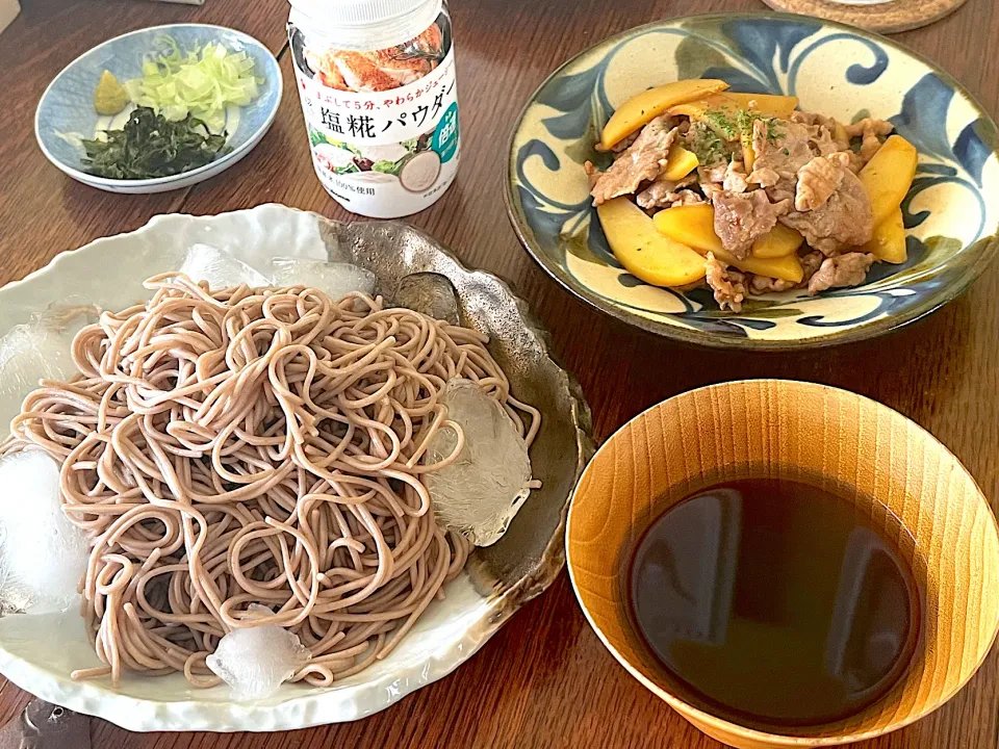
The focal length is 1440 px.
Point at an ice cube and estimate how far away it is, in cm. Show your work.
Position in the image: (478, 465)
Edge pixels: (469, 380), (484, 544)
Size in the image = √((484 - 469)² + (544 - 380)²) = 165 px
Actual size ≈ 6.4 cm
Distance = focal length · actual size / size in the image = 1440 · 6.4 / 165 = 55.9 cm
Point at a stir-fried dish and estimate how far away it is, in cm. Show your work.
Position in the image: (748, 192)
Edge pixels: (589, 177), (898, 208)
Size in the image = √((898 - 589)² + (208 - 177)²) = 311 px
Actual size ≈ 13.5 cm
Distance = focal length · actual size / size in the image = 1440 · 13.5 / 311 = 62.5 cm
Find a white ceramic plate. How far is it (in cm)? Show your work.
Position in the image: (126, 63)
Edge pixels: (34, 122), (282, 82)
Size in the image = √((282 - 34)² + (122 - 82)²) = 251 px
Actual size ≈ 12.8 cm
Distance = focal length · actual size / size in the image = 1440 · 12.8 / 251 = 73.4 cm
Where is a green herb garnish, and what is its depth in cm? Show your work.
Position in the image: (152, 148)
Edge pixels: (83, 159), (225, 138)
Size in the image = √((225 - 83)² + (159 - 138)²) = 144 px
Actual size ≈ 7.0 cm
Distance = focal length · actual size / size in the image = 1440 · 7.0 / 144 = 70.0 cm
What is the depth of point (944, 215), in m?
0.619
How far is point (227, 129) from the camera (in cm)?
72.6
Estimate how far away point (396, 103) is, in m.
0.616
